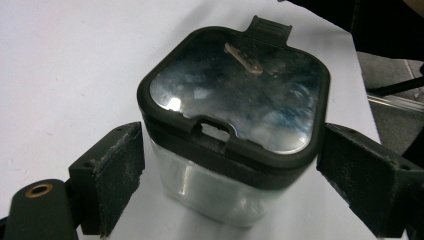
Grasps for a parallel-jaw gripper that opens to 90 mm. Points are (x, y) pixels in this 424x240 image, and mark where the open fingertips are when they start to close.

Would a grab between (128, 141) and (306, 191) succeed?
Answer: Yes

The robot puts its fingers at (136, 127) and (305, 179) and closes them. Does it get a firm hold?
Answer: Yes

